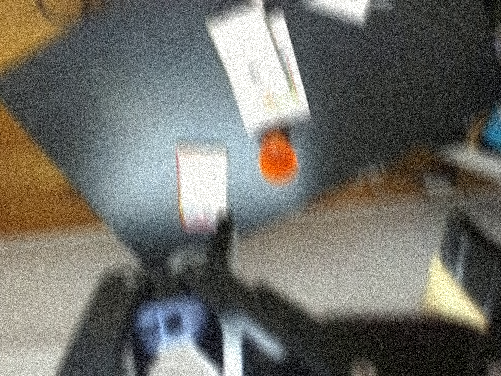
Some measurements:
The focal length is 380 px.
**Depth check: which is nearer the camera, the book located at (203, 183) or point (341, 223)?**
The book located at (203, 183).

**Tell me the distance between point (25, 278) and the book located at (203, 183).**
78.7 centimeters.

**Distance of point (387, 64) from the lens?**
74.8 centimeters.

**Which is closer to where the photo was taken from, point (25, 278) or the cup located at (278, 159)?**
The cup located at (278, 159).

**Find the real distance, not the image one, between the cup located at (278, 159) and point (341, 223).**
54.1 centimeters.

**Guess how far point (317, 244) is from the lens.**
119.3 centimeters.

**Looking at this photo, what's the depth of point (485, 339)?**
7.5 centimeters.

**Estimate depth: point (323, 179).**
85.5 centimeters.

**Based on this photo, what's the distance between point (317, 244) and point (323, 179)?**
39.4 centimeters.

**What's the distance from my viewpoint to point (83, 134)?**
80.8 centimeters.

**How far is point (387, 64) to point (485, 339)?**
76.0 centimeters.

